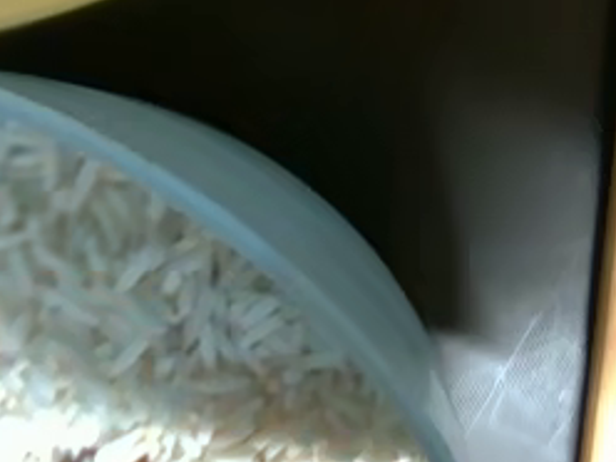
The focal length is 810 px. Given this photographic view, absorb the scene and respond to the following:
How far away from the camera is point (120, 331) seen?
0.349ft

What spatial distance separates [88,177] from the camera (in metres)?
0.10

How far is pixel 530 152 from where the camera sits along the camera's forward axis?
100 millimetres

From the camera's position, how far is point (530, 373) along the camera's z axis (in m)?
0.11

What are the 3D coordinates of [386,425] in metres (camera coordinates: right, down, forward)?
(0.010, 0.025, 0.105)

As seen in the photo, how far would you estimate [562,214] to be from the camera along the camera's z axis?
4.04 inches

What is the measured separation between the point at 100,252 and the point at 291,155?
2.5cm

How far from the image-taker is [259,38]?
100 millimetres

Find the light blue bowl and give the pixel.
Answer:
(296,254)

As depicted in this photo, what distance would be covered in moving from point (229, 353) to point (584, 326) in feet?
0.16

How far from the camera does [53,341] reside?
0.356 feet

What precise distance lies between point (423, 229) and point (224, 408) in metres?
0.03

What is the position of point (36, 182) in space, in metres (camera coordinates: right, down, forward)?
(-0.031, -0.006, 0.103)

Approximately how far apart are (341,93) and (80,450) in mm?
58

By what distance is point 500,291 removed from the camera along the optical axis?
0.354 feet
